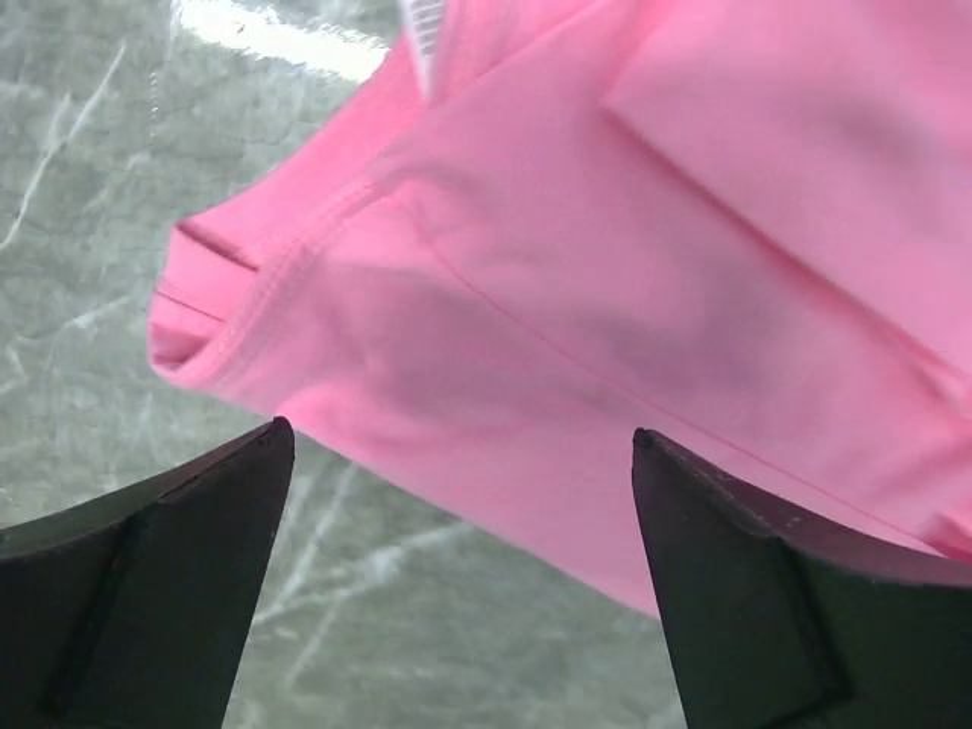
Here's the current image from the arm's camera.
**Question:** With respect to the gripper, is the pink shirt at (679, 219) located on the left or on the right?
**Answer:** That's right.

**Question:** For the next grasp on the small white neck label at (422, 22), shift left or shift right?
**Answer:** Easy: left.

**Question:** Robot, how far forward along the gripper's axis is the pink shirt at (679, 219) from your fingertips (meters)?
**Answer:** Estimated 0.06 meters.

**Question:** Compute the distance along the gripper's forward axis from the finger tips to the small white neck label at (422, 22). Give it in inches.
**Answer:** Something like 4 inches.

